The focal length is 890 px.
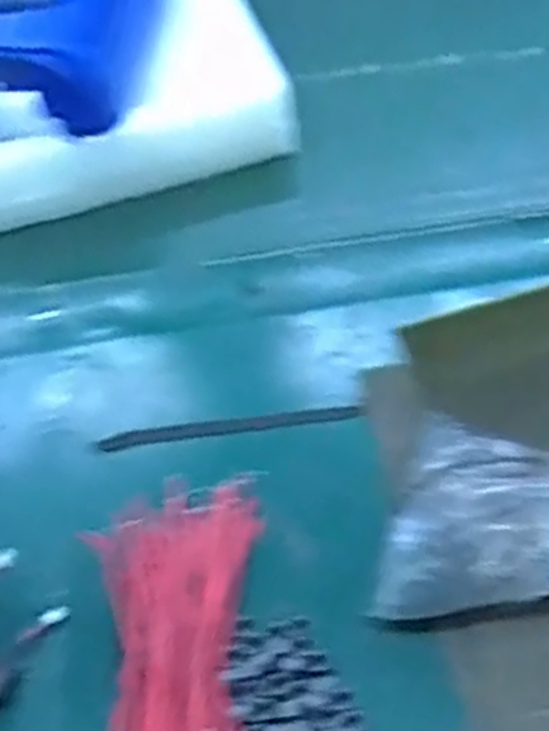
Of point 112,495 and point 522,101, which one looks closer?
point 112,495

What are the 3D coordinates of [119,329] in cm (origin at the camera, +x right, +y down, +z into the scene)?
(-8.5, -1.7, 52.8)

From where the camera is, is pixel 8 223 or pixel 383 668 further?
pixel 8 223

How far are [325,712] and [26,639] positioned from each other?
140mm

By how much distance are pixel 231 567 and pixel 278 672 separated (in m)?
0.059

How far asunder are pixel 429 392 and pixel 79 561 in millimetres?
186

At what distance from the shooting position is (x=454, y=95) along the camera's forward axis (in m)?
0.670

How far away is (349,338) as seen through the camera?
1.657ft

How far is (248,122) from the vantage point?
592 mm

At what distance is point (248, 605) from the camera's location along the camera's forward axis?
0.394 m

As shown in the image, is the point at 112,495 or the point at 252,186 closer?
the point at 112,495

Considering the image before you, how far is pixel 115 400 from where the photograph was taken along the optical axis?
19.31 inches

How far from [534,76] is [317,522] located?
39.7cm

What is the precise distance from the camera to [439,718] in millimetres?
349

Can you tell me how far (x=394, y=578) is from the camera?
367mm

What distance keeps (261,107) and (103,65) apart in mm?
102

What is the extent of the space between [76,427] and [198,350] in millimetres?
80

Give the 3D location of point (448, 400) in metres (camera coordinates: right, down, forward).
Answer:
(0.087, 0.017, 0.444)

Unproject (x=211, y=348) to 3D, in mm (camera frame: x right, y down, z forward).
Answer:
(-33, -7, 516)

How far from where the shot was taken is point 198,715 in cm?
35.3

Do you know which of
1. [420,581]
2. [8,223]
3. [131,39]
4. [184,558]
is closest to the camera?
[420,581]

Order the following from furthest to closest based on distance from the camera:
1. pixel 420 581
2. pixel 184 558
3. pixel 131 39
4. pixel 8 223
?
1. pixel 131 39
2. pixel 8 223
3. pixel 184 558
4. pixel 420 581

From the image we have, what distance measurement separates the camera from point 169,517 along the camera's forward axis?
430mm
